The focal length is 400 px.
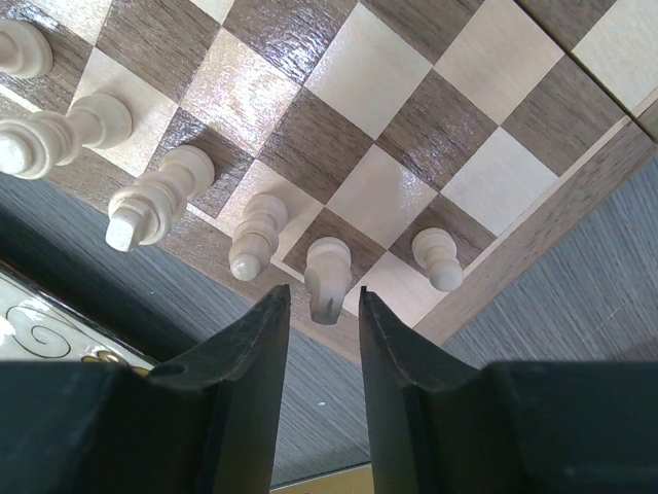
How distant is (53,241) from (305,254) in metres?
0.124

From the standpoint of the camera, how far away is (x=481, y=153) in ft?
0.461

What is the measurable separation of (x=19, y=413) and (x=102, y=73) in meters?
0.133

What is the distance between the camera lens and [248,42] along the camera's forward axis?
0.415ft

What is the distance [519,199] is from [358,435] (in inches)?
6.83

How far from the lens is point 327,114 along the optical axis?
136mm

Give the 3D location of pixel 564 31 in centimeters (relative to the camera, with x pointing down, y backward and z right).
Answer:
(-6.6, -12.3, 7.2)

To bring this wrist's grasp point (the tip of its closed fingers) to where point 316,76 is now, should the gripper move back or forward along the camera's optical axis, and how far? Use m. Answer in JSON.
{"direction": "back", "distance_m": 0.019}

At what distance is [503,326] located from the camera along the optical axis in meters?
0.206

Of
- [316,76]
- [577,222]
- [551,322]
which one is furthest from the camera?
[551,322]

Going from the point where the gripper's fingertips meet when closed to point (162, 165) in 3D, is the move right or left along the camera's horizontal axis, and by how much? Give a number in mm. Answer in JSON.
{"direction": "left", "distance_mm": 51}

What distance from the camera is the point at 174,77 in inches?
5.19

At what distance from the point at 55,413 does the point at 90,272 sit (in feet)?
0.625

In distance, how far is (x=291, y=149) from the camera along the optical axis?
0.142m

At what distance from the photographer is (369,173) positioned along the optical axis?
0.475 ft

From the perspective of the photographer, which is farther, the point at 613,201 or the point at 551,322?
the point at 551,322

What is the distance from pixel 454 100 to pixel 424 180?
0.094ft

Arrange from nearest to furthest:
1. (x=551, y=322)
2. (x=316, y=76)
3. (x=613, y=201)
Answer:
(x=316, y=76), (x=613, y=201), (x=551, y=322)

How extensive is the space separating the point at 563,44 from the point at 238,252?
0.391 feet

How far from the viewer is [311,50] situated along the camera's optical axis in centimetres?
12.7

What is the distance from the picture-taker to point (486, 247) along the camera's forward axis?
0.157 m

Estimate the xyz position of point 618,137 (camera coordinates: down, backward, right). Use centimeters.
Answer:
(-3.7, -13.7, 9.9)

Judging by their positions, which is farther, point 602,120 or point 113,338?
point 113,338

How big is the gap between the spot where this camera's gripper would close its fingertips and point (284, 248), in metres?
0.026

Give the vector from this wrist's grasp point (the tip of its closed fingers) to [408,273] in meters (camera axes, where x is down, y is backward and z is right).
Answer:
(-0.007, -0.014, 0.034)

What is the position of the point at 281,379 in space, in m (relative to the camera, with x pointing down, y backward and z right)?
(0.041, -0.125, -0.015)
